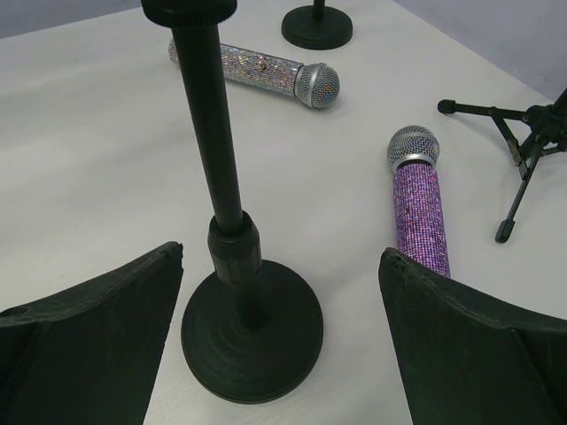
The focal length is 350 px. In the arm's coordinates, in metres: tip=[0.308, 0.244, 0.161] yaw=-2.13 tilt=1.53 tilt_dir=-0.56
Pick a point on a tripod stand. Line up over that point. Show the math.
Tripod stand: at (546, 121)
Spot straight below the gripper: (275, 344)
Gap right in the image ≈ 0.249 m
Gap up in the image ≈ 0.188 m
Image right, in the arm's axes = (cos(yaw), sin(yaw)) = (cos(-2.13), sin(-2.13)) = (-0.531, -0.848)
Image up, in the arm's axes = (-sin(yaw), cos(yaw)) = (0.848, -0.531)
Move = gap right × image right + gap up × image up = 0.249 × (-0.531, -0.848) + 0.188 × (0.848, -0.531) = (0.027, -0.311) m
Goal = tip + move = (0.308, 0.244) + (0.027, -0.311) = (0.335, -0.067) m
Distance to move = √(0.027² + (-0.311)²) = 0.312 m
Lined up already (within 0.02 m)? 0.312 ≥ 0.02, so no
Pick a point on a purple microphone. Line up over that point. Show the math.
Purple microphone: at (414, 146)
Spot straight below the gripper: (275, 344)
Gap right in the image ≈ 0.128 m
Gap up in the image ≈ 0.173 m
Image right, in the arm's axes = (cos(yaw), sin(yaw)) = (cos(-2.13), sin(-2.13)) = (-0.531, -0.848)
Image up, in the arm's axes = (-sin(yaw), cos(yaw)) = (0.848, -0.531)
Move = gap right × image right + gap up × image up = 0.128 × (-0.531, -0.848) + 0.173 × (0.848, -0.531) = (0.079, -0.200) m
Goal = tip + move = (0.308, 0.244) + (0.079, -0.200) = (0.387, 0.044) m
Distance to move = √(0.079² + (-0.200)²) = 0.215 m
Lined up already (within 0.02 m)? 0.215 ≥ 0.02, so no
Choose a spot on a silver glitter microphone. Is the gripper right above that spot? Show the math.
Silver glitter microphone: at (312, 83)
Spot straight below the gripper: (275, 344)
Gap right in the image ≈ 0.035 m
Gap up in the image ≈ 0.277 m
Image right, in the arm's axes = (cos(yaw), sin(yaw)) = (cos(-2.13), sin(-2.13)) = (-0.531, -0.848)
Image up, in the arm's axes = (-sin(yaw), cos(yaw)) = (0.848, -0.531)
Move = gap right × image right + gap up × image up = 0.035 × (-0.531, -0.848) + 0.277 × (0.848, -0.531) = (0.216, -0.177) m
Goal = tip + move = (0.308, 0.244) + (0.216, -0.177) = (0.524, 0.067) m
Distance to move = √(0.216² + (-0.177)²) = 0.279 m
Lined up (within 0.02 m)? 0.279 ≥ 0.02, so no
